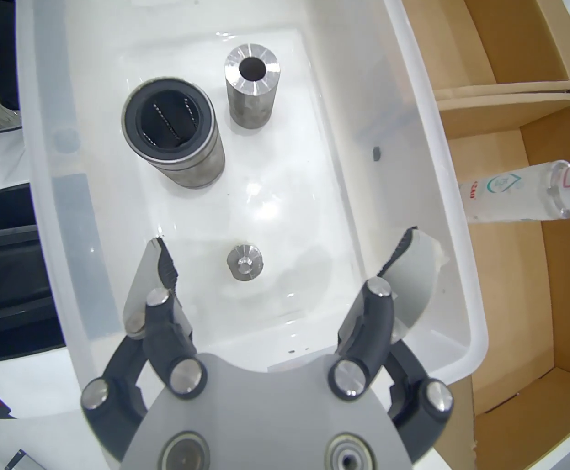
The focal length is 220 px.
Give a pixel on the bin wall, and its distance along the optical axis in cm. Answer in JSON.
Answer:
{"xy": [422, 132], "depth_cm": 11.1}

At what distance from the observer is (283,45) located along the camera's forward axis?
0.193m

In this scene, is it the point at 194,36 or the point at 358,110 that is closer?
the point at 358,110

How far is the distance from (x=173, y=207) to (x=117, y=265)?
0.212ft

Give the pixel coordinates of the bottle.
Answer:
(514,196)

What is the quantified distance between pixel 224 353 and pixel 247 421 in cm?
16.1

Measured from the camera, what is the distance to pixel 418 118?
0.111 metres

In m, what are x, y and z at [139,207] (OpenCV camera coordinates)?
(-0.122, -0.023, 0.175)

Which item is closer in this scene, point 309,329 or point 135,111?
point 135,111

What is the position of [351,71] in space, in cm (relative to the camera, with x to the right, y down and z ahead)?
(4.8, -11.9, 15.1)

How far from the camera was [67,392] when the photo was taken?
0.369 m

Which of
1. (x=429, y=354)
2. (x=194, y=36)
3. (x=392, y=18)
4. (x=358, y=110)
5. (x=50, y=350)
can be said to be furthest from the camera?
(x=50, y=350)

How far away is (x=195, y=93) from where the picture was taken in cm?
11.5

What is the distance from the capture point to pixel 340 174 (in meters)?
0.202

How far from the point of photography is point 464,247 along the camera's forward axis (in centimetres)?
11.3

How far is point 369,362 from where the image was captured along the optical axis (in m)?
0.067

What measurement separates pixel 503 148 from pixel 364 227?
19.9cm

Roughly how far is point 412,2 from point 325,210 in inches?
10.06

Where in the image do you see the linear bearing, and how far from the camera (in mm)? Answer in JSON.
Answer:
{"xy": [172, 132], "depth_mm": 153}

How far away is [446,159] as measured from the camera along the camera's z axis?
11.0 centimetres

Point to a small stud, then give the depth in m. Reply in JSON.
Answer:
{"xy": [245, 262], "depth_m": 0.143}
